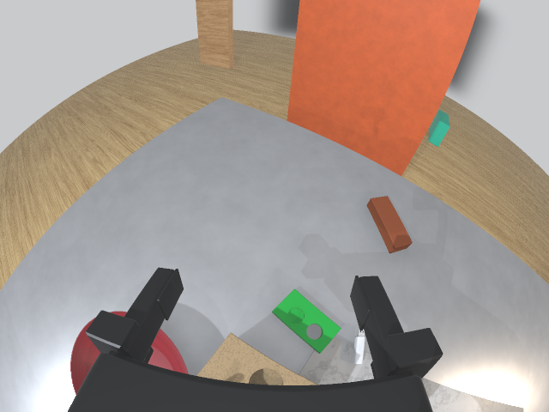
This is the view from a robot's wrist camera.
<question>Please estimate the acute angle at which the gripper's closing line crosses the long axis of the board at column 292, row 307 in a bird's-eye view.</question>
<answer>42°.</answer>
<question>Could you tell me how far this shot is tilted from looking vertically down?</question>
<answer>37°.</answer>
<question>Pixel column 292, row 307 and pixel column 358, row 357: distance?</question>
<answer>10.4 cm.</answer>
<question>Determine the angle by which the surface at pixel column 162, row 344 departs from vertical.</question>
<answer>37°.</answer>
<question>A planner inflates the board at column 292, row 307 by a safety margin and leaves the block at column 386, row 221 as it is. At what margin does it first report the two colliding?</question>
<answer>14.3 cm.</answer>
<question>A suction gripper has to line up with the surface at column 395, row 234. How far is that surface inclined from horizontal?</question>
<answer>1°.</answer>
